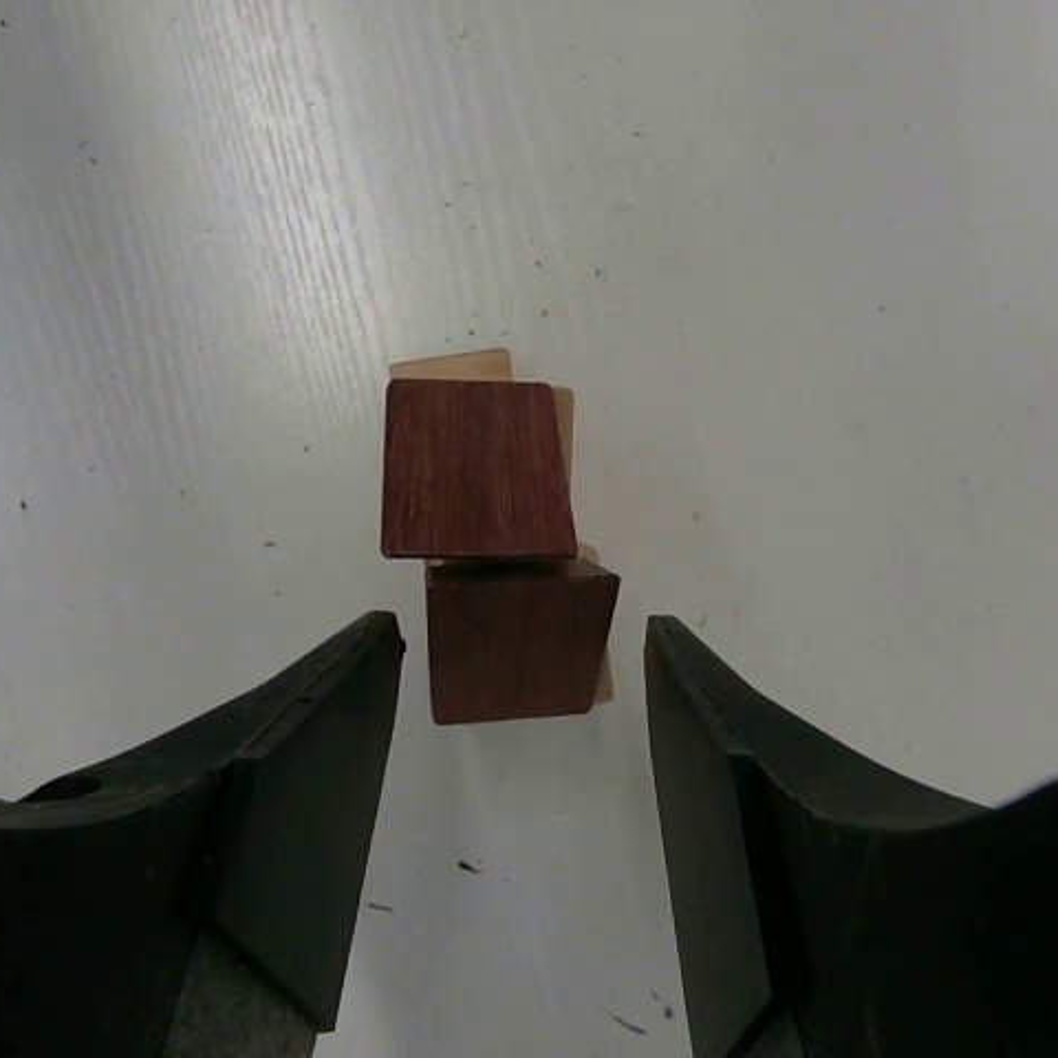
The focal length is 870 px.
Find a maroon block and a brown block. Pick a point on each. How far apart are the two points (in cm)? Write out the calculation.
Maroon block: pixel (472, 472), depth ≈ 14.6 cm
Brown block: pixel (516, 629), depth ≈ 14.4 cm
Gap in the image plane ≈ 2.7 cm
Depth gap = 14.6 − 14.4 = 0.2 cm
Total distance = √(gap in the image plane² + depth gap²) = √(2.7² + 0.2²) = 2.7 cm
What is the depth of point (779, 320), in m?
0.240
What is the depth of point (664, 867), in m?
0.245
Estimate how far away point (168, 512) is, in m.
0.219
